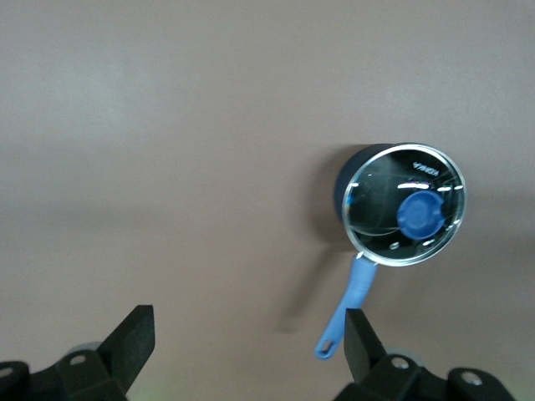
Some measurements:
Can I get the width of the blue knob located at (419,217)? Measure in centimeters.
5.8 centimeters.

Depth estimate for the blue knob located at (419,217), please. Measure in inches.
16.0 inches.

